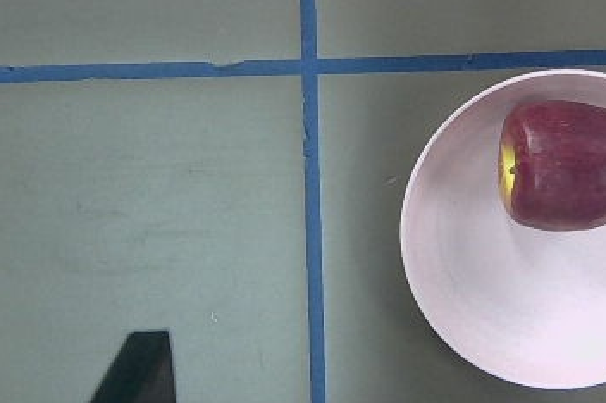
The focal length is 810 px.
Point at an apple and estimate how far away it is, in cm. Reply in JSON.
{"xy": [568, 166], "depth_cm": 43.0}
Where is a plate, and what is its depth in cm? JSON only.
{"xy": [548, 317], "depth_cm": 51.3}
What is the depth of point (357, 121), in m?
0.51
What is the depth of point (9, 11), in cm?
50.0
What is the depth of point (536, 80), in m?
0.48
